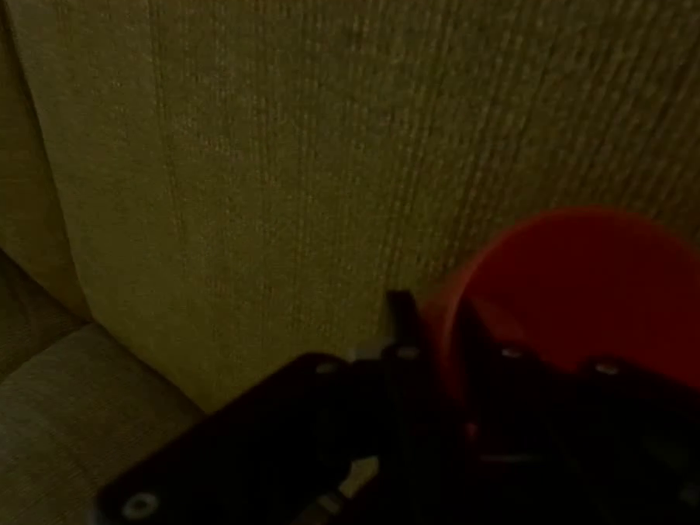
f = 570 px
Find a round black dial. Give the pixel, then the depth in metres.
Not in this picture
